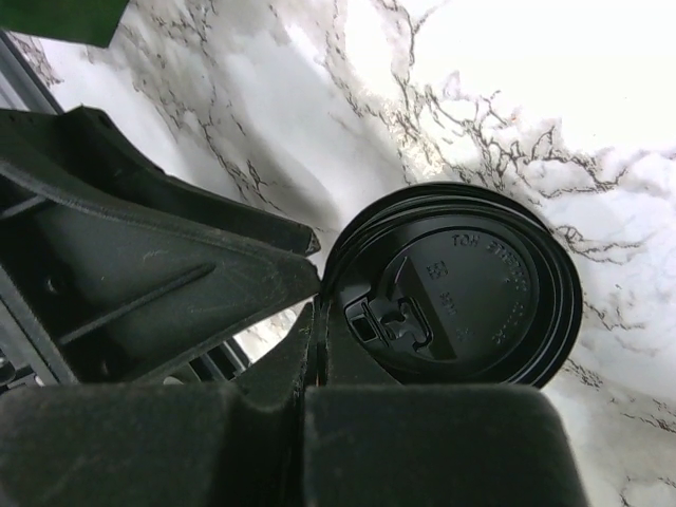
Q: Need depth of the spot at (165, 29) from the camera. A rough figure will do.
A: 231 millimetres
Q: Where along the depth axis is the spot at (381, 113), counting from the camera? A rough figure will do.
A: 183 millimetres
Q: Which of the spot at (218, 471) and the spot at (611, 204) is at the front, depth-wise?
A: the spot at (218, 471)
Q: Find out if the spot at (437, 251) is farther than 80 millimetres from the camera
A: yes
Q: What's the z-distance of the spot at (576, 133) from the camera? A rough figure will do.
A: 148 millimetres
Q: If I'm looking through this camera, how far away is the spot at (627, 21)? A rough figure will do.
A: 132 millimetres
